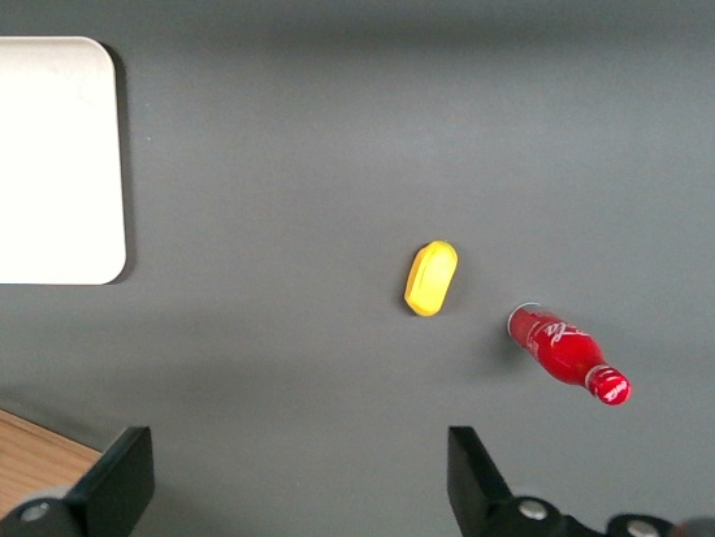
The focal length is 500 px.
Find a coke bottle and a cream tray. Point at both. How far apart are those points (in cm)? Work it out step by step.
Coke bottle: at (564, 354), depth ≈ 45.4 cm
Cream tray: at (8, 160), depth ≈ 54.8 cm
Offset across the image ≈ 60.1 cm
Depth offset = 54.8 − 45.4 = 9.4 cm
Distance = √(offset across the image² + depth offset²) = √(60.1² + 9.4²) = 60.8 cm
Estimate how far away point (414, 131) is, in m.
0.547
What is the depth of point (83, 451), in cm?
59.6
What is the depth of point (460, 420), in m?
0.603
